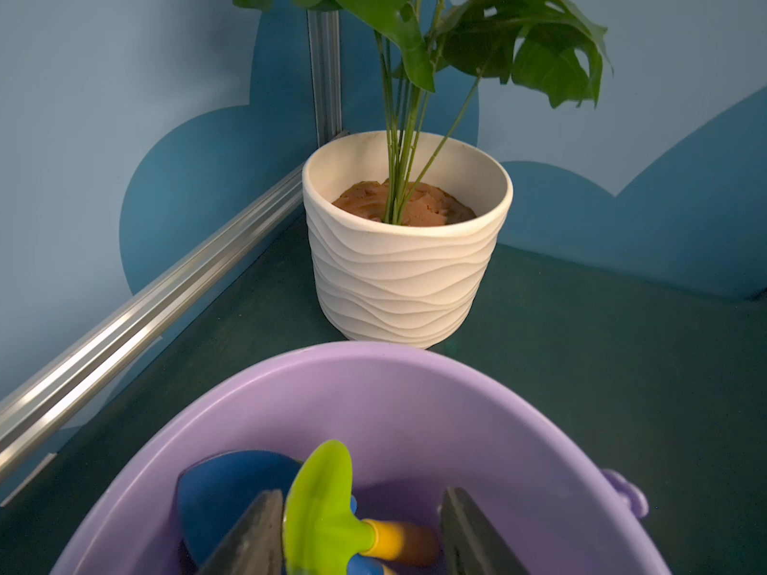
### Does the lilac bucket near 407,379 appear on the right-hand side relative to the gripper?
Yep

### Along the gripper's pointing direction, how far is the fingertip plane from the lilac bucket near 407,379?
6.7 centimetres

